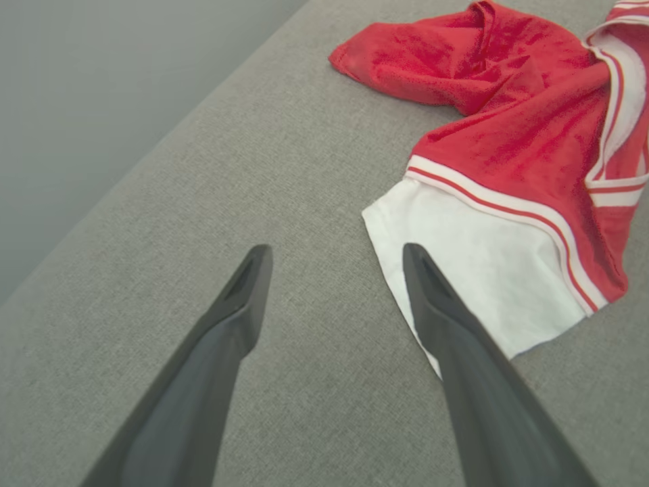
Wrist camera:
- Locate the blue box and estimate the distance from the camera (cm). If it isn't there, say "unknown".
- unknown
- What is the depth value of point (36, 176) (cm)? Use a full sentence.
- From the viewpoint of this photo, point (36, 176) is 42.6 centimeters away.
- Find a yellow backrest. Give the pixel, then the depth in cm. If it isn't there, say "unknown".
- unknown
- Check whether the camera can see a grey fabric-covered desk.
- Yes.
